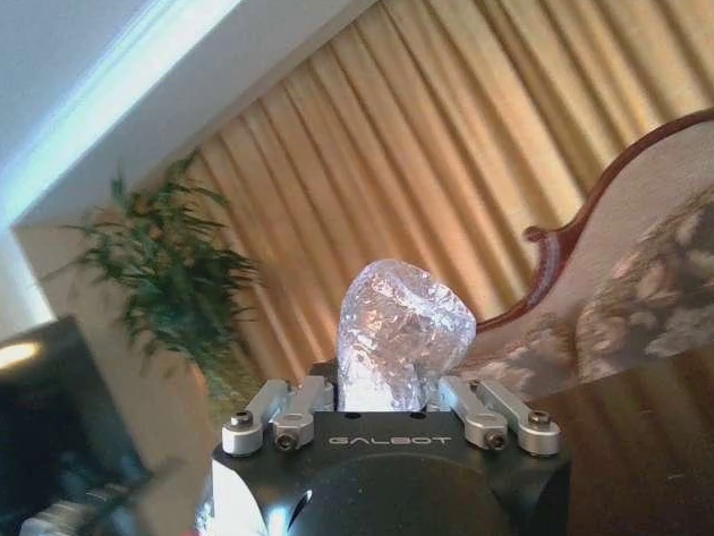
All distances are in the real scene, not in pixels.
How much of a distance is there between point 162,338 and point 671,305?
2.059 metres

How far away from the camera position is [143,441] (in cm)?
253.8

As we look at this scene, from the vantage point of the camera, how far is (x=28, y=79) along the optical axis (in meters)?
1.891

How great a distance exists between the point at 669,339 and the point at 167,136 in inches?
96.45

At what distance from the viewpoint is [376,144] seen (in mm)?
2415

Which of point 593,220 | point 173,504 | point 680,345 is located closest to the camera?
point 680,345

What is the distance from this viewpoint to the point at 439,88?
7.395 ft

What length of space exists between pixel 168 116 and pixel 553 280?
1.970m

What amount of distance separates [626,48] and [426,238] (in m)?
1.230

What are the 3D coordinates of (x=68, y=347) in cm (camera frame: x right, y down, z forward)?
(-146.0, 40.2, 221.1)

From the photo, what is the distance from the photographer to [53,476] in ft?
6.477

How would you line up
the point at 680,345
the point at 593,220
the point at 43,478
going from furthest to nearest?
the point at 43,478
the point at 593,220
the point at 680,345

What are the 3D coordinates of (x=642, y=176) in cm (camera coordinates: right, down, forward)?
(96.8, -31.2, 150.3)

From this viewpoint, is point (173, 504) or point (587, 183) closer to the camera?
point (587, 183)

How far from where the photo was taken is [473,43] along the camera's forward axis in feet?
7.083

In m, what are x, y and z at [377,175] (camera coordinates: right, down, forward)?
(0.115, -0.510, 2.435)

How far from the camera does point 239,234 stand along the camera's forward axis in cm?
282.3

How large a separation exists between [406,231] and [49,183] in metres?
1.887

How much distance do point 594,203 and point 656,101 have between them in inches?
29.83

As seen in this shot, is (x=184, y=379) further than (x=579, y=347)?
Yes

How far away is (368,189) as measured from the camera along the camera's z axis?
2468mm

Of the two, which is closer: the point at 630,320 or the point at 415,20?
the point at 630,320

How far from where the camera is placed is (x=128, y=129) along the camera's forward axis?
215.8 cm
